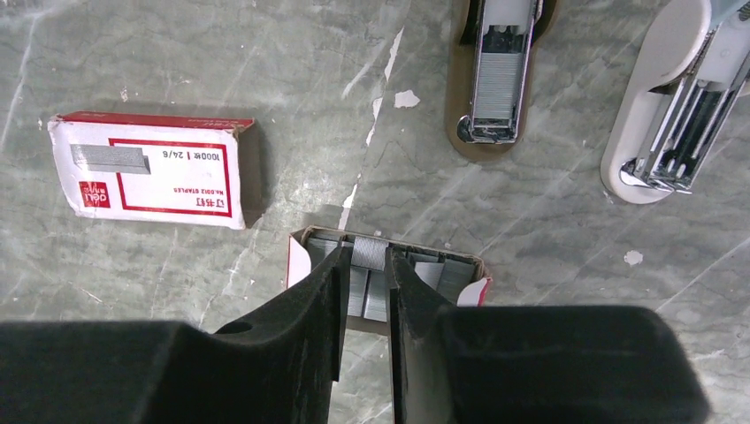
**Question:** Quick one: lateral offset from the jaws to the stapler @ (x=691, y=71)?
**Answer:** right 3.8 inches

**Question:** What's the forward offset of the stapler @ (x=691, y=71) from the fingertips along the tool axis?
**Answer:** 0.9 inches

